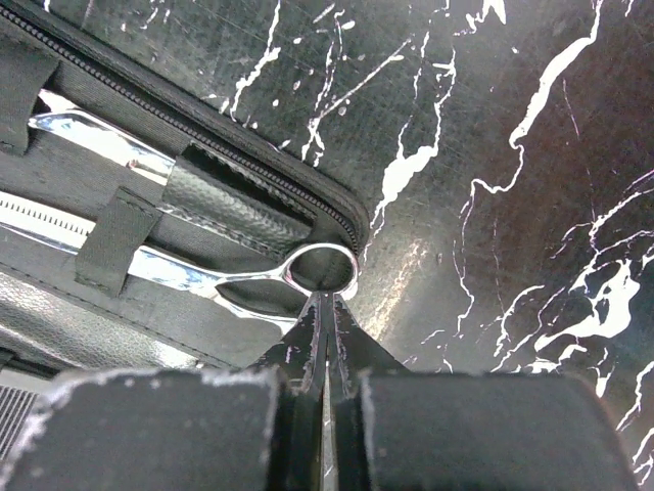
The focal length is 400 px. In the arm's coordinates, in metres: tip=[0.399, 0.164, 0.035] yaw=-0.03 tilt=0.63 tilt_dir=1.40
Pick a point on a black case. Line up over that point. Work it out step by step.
Black case: at (241, 202)
Going straight down, the gripper lands at: (322, 286)
Error right in the picture ≈ -0.029 m
Error up in the picture ≈ 0.036 m
Picture right, in the arm's axes = (cos(yaw), sin(yaw)) = (cos(-0.03), sin(-0.03)) = (1.000, -0.030)
Picture up, in the arm's axes = (-sin(yaw), cos(yaw)) = (0.030, 1.000)
Move = error right × picture right + error up × picture up = -0.029 × (1.000, -0.030) + 0.036 × (0.030, 1.000) = (-0.028, 0.037) m
Target = tip + move = (0.399, 0.164) + (-0.028, 0.037) = (0.371, 0.201) m
Length of the move = √((-0.028)² + 0.037²) = 0.046 m
Already lined up (within 0.02 m)? 0.046 ≥ 0.02, so no
